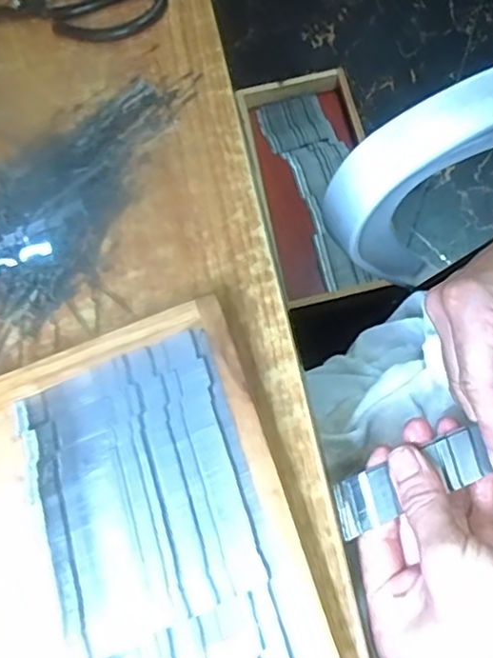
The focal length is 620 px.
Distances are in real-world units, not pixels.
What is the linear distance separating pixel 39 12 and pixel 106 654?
441 mm

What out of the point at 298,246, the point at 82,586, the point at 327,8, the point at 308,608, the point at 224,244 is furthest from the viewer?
the point at 327,8

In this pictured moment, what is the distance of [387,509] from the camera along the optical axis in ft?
1.070

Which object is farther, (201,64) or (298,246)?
(298,246)

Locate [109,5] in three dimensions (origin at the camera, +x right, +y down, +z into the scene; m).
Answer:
(-0.106, -0.260, 0.479)

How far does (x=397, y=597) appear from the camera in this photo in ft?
0.995

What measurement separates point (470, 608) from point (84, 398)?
218 mm

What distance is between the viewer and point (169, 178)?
1.339 ft

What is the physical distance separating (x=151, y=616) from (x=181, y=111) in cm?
30.2

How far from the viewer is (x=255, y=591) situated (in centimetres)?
30.4

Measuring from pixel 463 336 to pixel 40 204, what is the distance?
276 millimetres

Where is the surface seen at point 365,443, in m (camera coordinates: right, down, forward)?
(0.079, 0.069, 0.399)

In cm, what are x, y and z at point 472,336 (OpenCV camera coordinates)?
(11.6, 0.2, 30.2)

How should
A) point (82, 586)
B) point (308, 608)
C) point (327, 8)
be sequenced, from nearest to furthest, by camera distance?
point (308, 608), point (82, 586), point (327, 8)

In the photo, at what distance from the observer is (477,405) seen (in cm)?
30.9

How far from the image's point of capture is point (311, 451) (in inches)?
12.91

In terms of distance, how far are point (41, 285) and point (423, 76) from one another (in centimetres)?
117.9

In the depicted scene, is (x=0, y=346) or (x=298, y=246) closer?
(x=0, y=346)

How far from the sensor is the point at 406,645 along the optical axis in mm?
289

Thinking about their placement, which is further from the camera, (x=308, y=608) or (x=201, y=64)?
(x=201, y=64)

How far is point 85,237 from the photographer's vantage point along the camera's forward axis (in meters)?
0.402

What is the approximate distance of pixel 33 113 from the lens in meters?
0.452

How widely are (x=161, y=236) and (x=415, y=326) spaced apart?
0.739 feet
